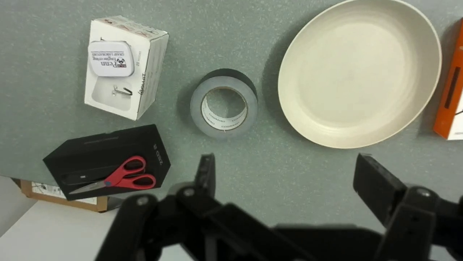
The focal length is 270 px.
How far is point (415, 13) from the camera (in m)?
0.383
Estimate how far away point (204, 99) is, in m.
0.489
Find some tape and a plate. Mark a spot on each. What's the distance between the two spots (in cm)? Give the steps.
Tape: at (219, 127), depth ~ 48.4 cm
Plate: at (362, 62), depth ~ 44.9 cm
Gap in the image plane ~ 26.7 cm
Depth gap = 48.4 - 44.9 = 3.5 cm
Distance = sqrt(gap in the image plane**2 + depth gap**2) = sqrt(26.7**2 + 3.5**2) = 26.9 cm
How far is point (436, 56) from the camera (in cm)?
40.7
